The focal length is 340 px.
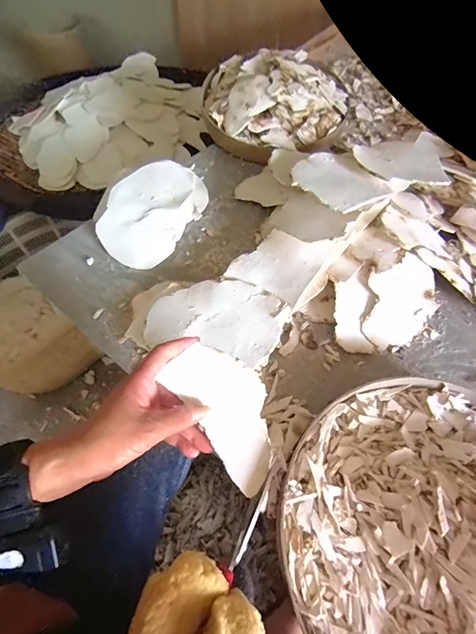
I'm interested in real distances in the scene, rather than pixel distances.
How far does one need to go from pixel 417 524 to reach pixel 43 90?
5.994ft

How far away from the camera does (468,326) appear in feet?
1.569

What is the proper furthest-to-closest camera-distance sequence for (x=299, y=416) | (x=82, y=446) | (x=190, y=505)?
(x=190, y=505)
(x=299, y=416)
(x=82, y=446)

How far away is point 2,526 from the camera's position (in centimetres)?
25.9

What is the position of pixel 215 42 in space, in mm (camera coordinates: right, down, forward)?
(-96, -1144, 1429)

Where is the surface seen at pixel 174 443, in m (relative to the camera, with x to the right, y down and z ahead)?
(-0.060, 0.119, 0.322)

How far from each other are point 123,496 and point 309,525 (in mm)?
234

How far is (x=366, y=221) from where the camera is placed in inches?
19.54

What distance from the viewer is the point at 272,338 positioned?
42.8 centimetres

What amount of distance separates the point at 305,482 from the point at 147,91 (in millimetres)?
1199

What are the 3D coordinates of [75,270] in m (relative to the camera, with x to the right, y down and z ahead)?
(-0.249, -0.071, 0.526)

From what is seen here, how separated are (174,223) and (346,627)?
53.3 cm

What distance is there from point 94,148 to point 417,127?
868mm

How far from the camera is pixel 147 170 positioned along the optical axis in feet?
1.939

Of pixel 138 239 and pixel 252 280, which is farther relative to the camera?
pixel 138 239

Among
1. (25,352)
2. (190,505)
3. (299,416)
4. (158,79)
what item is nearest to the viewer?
(299,416)

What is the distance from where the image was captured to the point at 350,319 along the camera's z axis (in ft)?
1.504

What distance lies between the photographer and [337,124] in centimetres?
66.3

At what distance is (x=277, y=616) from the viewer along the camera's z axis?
40.9 cm

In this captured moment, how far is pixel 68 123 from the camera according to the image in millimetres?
1052

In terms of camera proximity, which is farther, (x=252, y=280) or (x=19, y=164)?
(x=19, y=164)

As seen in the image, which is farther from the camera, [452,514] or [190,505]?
[190,505]

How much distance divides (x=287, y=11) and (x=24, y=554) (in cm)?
161.9
